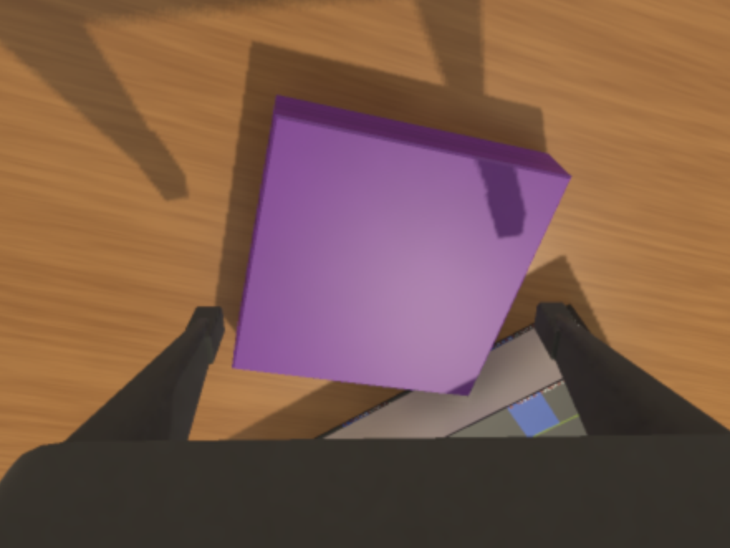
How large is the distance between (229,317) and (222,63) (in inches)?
3.66

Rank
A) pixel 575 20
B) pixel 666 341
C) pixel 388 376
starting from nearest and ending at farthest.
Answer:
pixel 575 20
pixel 388 376
pixel 666 341

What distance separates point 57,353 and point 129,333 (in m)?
0.030

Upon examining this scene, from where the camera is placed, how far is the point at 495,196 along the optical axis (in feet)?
0.599

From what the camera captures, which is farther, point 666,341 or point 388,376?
point 666,341

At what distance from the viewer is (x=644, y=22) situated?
0.594ft

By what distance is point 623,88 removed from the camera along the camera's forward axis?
0.627 feet

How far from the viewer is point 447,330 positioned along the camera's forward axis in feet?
0.686

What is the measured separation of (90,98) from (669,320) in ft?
0.768

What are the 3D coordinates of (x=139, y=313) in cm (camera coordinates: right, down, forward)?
(-8.5, 1.5, 21.6)

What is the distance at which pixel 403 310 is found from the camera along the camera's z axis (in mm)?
202

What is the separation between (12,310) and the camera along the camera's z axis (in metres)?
0.209

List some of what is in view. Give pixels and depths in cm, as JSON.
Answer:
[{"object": "box", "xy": [388, 249], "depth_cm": 18.8}]

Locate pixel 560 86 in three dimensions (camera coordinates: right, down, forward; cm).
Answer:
(6.2, -6.0, 18.9)

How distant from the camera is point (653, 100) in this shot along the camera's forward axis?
19.4 cm

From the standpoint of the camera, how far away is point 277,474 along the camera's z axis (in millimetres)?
88

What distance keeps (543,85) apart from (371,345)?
104 millimetres

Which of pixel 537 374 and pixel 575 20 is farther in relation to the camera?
pixel 537 374
